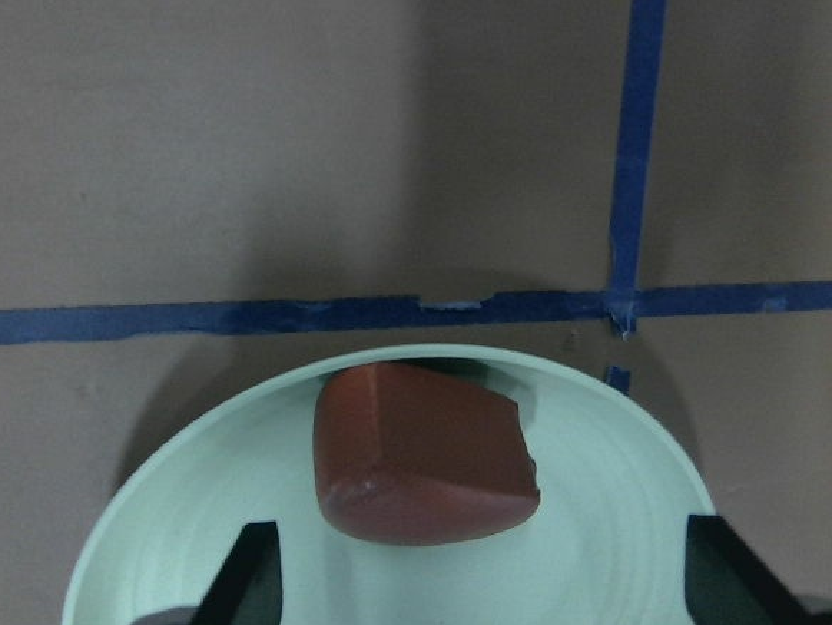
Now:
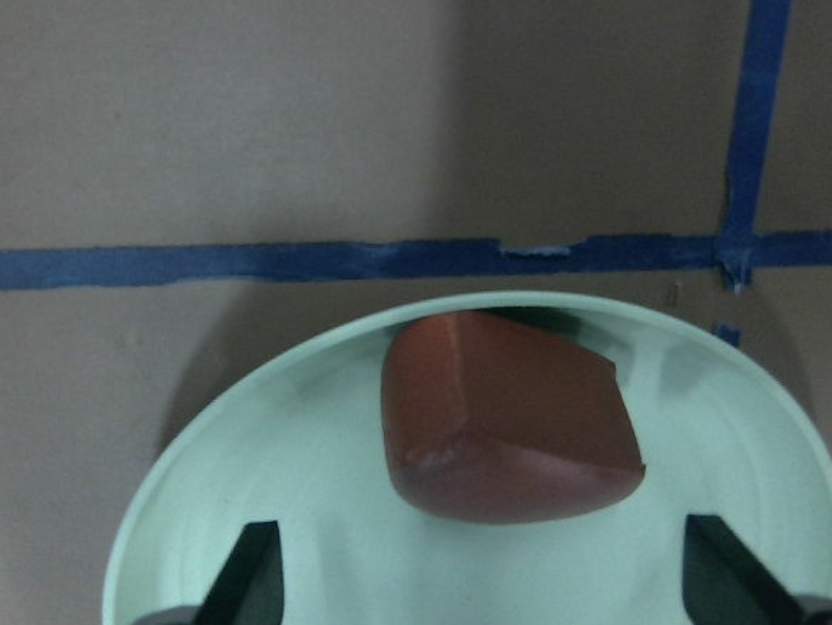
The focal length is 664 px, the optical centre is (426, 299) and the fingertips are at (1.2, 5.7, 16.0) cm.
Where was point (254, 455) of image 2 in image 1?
[202, 489]
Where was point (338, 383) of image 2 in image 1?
[277, 425]
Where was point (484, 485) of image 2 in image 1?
[398, 511]
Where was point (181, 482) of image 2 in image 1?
[136, 515]
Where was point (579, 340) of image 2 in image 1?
[487, 383]
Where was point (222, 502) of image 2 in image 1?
[173, 533]
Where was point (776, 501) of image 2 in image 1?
[665, 520]
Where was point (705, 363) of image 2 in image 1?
[596, 402]
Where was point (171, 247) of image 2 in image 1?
[128, 306]
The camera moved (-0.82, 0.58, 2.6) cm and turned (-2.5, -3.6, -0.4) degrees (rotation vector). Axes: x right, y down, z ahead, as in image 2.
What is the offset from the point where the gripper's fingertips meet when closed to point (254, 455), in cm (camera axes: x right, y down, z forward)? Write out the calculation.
Same point in image 1: (202, 489)
Lens distortion: small
Without the rotation = (202, 489) rotated by (2.5, 3.6, 0.4) degrees = (249, 453)
Parallax in x = 249 − 254 = -5 px, too small to triangulate
Estimated depth ≈ 17.1 cm
Right of the camera = (x − centre x) × depth ÷ focal length = (254 − 426) × 17.1 ÷ 664 = -4.4 cm
Down from the camera = (y − centre y) × depth ÷ focal length = (455 − 299) × 17.1 ÷ 664 = 4.0 cm
Offset = (right, down, depth) − fingertips = (-4.4, 4.0, 17.1) − (1.2, 5.7, 16.0) = (-5.6, -1.7, 1.1) cm
Between the fingers? no
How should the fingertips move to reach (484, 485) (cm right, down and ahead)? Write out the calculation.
Same point in image 1: (398, 511)
Lens distortion: small
Without the rotation = (398, 511) rotated by (2.5, 3.6, 0.4) degrees = (438, 479)
Parallax in x = 438 − 484 = -46 px
Pixels from centre = 438 − 426 = 12 px
Depth = (focal length × move right − pixels from centre × move ahead) ÷ parallax = (664 × (-0.82) − 12 × 2.6) ÷ (-46) = (-544.48 − 31.2) ÷ (-46) = -575.68 ÷ (-46) = 12.5 cm
Right of the camera = (x − centre x) × depth ÷ focal length = (484 − 426) × 12.5 ÷ 664 = 1.1 cm
Down from the camera = (y − centre y) × depth ÷ focal length = (485 − 299) × 12.5 ÷ 664 = 3.5 cm
Offset = (right, down, depth) − fingertips = (1.1, 3.5, 12.5) − (1.2, 5.7, 16.0) = (-0.1, -2.2, -3.5) cm
Between the fingers? no
